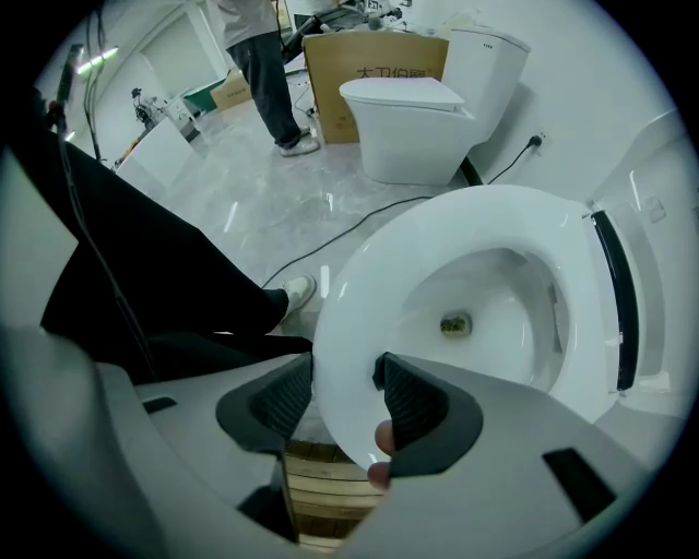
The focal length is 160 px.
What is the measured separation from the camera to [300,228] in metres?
0.699

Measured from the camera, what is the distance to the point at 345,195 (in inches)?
28.78

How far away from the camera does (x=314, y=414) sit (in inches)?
19.14

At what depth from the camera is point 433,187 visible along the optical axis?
0.713 meters

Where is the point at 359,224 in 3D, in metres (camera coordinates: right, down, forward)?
(0.050, -0.218, 0.678)

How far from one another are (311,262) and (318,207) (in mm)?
272

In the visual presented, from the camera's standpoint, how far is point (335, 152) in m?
0.840

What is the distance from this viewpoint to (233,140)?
1.074m

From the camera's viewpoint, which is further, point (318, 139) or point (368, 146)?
point (318, 139)

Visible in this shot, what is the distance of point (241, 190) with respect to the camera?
823 millimetres

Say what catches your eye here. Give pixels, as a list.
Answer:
- bowl (481, 307)

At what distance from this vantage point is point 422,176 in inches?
26.22

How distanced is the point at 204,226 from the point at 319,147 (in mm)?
848

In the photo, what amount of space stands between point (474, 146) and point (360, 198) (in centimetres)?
66.5

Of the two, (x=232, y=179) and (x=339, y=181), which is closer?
(x=339, y=181)

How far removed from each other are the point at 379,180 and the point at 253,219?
2.149 feet

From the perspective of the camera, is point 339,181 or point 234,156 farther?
point 234,156

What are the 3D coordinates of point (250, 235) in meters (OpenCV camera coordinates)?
(-0.472, -0.197, 0.719)
